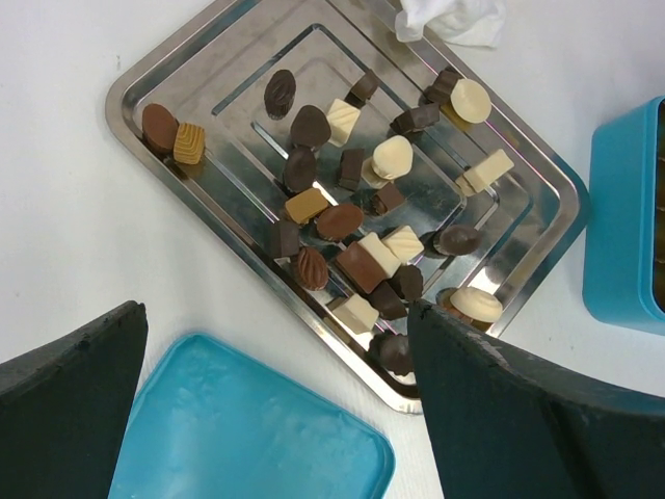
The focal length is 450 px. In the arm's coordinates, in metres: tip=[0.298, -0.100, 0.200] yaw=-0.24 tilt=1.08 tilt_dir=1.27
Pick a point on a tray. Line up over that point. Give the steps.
Tray: at (202, 75)
Where the gripper would land: (248, 325)
Offset right in the picture ≈ -0.039 m
Offset up in the picture ≈ 0.197 m
Picture right, in the arm's axes = (cos(yaw), sin(yaw)) = (cos(-0.24), sin(-0.24)) = (0.971, -0.238)
Picture up, in the arm's axes = (-sin(yaw), cos(yaw)) = (0.238, 0.971)
Move = offset right × picture right + offset up × picture up = -0.039 × (0.971, -0.238) + 0.197 × (0.238, 0.971) = (0.009, 0.201) m
Goal = tip + move = (0.298, -0.100) + (0.009, 0.201) = (0.307, 0.101) m
Length of the move = √(0.009² + 0.201²) = 0.201 m
Lined up already (within 0.02 m)? 0.201 ≥ 0.02, so no
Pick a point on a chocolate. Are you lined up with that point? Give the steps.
Chocolate: at (278, 98)
Where the gripper would land: (248, 325)
Offset right in the picture ≈ 0.023 m
Offset up in the picture ≈ 0.176 m
Picture right, in the arm's axes = (cos(yaw), sin(yaw)) = (cos(-0.24), sin(-0.24)) = (0.971, -0.238)
Picture up, in the arm's axes = (-sin(yaw), cos(yaw)) = (0.238, 0.971)
Move = offset right × picture right + offset up × picture up = 0.023 × (0.971, -0.238) + 0.176 × (0.238, 0.971) = (0.064, 0.165) m
Goal = tip + move = (0.298, -0.100) + (0.064, 0.165) = (0.362, 0.065) m
Length of the move = √(0.064² + 0.165²) = 0.177 m
Lined up (within 0.02 m)? 0.177 ≥ 0.02, so no
